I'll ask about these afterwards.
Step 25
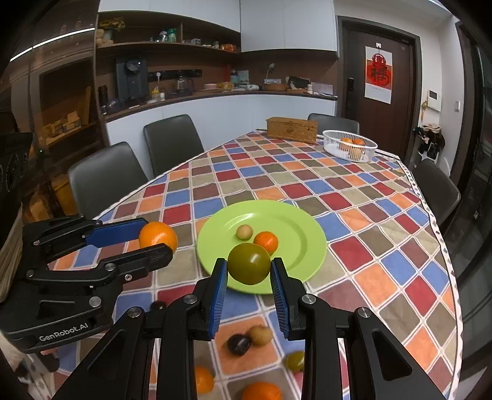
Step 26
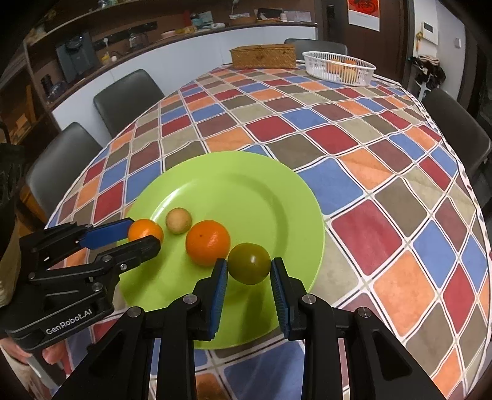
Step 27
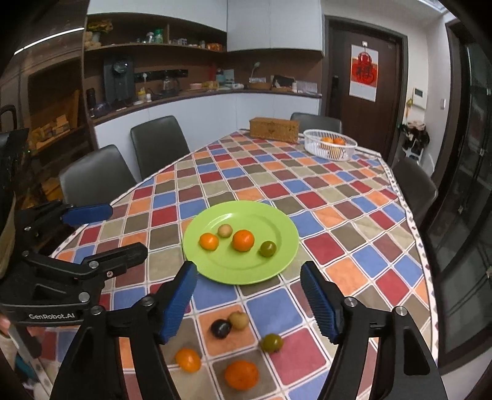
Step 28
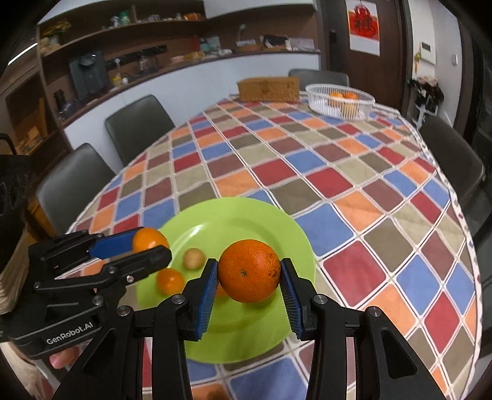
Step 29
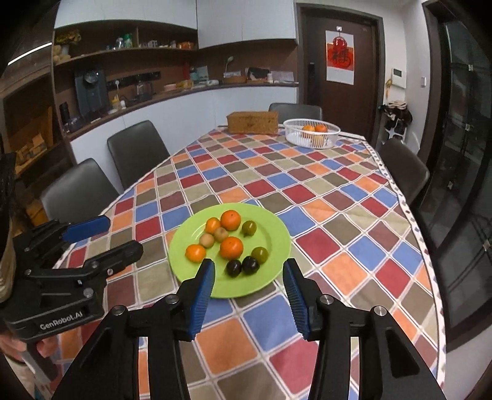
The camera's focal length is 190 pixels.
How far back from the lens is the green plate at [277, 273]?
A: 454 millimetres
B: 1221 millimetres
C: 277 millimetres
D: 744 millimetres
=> C
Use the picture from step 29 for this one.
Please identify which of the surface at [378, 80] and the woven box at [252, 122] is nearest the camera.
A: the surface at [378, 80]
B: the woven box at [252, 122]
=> B
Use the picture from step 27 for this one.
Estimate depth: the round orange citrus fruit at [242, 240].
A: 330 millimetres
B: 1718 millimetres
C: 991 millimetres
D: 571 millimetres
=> A
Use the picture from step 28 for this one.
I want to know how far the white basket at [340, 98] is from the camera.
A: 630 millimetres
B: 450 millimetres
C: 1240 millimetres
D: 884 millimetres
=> B
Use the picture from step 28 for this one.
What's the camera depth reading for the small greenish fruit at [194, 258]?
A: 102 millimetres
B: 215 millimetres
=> B
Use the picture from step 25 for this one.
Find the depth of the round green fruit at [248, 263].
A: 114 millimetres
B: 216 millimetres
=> A
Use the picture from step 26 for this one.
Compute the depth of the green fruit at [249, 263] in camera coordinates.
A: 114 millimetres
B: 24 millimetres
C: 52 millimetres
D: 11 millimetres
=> A
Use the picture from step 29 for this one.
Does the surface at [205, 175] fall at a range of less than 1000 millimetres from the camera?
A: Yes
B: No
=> A
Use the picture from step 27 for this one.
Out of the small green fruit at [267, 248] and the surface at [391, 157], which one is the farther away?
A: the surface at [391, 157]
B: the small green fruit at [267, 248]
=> A
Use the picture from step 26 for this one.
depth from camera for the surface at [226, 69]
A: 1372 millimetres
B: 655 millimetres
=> B
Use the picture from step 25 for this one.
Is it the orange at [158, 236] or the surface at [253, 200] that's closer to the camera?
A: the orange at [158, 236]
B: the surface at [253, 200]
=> A
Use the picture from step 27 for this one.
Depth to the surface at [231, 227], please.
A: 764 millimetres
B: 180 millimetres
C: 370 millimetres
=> C
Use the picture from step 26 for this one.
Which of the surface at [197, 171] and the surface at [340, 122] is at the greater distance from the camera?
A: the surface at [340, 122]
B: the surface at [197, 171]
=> A
